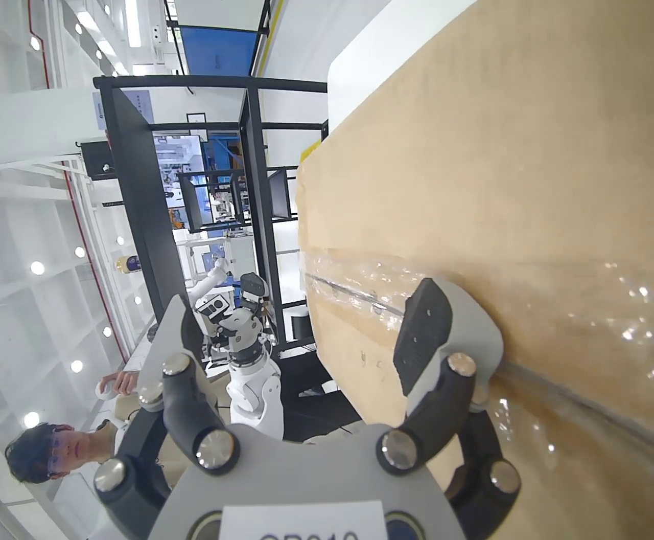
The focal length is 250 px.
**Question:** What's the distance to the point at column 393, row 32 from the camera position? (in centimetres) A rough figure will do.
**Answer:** ~32cm

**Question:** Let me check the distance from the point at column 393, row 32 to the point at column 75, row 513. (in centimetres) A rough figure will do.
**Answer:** ~477cm

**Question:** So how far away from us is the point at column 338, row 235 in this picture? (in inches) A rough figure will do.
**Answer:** ~8in

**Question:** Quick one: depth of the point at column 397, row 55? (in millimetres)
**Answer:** ~319mm

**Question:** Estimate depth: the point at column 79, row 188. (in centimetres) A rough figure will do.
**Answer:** ~365cm

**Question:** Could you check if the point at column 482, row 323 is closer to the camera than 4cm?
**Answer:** No

